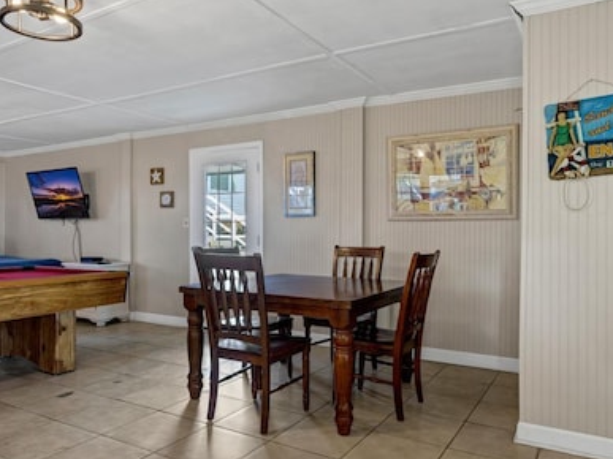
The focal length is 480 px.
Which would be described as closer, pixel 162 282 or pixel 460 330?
pixel 460 330

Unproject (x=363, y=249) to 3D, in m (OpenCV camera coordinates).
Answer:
(0.47, 0.17, 4.00)

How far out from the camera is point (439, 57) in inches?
140

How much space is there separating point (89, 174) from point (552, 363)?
6.10 meters

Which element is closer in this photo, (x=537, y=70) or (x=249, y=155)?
(x=537, y=70)

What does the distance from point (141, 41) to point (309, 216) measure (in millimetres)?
2289

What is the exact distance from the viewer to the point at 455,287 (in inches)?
166

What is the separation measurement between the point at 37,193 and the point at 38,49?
158 inches

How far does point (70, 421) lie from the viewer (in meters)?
2.85

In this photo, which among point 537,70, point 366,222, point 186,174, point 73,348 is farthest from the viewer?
point 186,174

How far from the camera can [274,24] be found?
2995 millimetres

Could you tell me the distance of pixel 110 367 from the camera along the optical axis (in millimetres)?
4027

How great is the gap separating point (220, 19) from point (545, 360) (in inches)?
106

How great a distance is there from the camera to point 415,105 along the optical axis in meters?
4.43

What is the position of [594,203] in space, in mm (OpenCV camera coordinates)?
(1484, -129, 2493)

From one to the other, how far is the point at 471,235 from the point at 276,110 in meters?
2.33

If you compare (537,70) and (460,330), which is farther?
(460,330)

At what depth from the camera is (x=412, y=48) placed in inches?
133

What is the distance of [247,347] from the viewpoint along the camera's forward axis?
9.58ft

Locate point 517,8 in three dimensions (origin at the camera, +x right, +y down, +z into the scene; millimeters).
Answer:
(1165, -1216, 2735)

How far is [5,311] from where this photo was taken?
3.15m

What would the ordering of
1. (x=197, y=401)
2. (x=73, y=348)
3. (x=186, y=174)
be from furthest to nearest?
1. (x=186, y=174)
2. (x=73, y=348)
3. (x=197, y=401)

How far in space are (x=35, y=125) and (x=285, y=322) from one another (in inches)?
163
